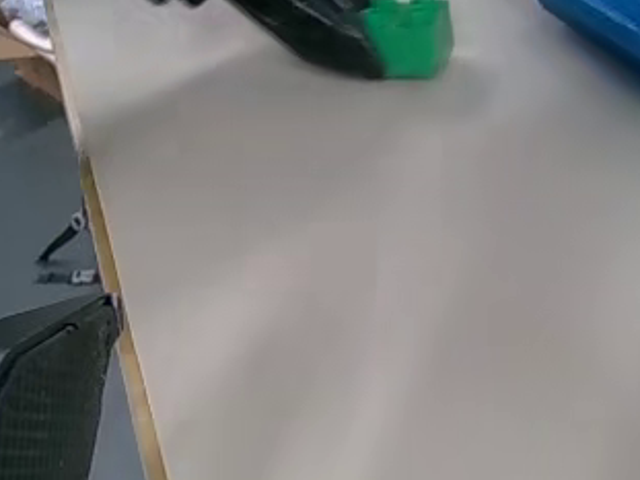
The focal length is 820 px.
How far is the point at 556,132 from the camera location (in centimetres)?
27.9

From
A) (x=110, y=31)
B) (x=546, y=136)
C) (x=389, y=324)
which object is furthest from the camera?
(x=110, y=31)

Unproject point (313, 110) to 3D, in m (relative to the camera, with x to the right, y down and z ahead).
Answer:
(-0.002, -0.048, 0.304)

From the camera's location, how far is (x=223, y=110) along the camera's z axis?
1.011ft

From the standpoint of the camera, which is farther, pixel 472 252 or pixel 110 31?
pixel 110 31

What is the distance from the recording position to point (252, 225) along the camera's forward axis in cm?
25.6

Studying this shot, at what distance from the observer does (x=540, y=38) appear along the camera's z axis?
332 millimetres

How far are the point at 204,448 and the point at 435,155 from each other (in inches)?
5.19

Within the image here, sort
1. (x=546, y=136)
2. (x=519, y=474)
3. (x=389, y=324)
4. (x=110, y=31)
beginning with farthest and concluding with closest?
(x=110, y=31) > (x=546, y=136) > (x=389, y=324) > (x=519, y=474)

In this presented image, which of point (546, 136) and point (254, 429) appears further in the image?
point (546, 136)

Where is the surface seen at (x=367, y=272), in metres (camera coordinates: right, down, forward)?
(0.014, 0.009, 0.235)

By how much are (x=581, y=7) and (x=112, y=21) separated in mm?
205

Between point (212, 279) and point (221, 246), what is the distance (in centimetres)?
1.5

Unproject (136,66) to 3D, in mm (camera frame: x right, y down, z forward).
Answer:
(-74, -70, 337)

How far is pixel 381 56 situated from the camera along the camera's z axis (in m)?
0.311

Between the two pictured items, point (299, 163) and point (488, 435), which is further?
point (299, 163)

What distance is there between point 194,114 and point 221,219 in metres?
0.063

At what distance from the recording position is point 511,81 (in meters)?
0.308

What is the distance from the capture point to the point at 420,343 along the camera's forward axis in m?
0.213

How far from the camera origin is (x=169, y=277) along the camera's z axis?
240 millimetres

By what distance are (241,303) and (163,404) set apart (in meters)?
0.039

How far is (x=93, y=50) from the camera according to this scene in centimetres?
35.0

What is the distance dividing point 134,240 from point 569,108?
15.8 centimetres
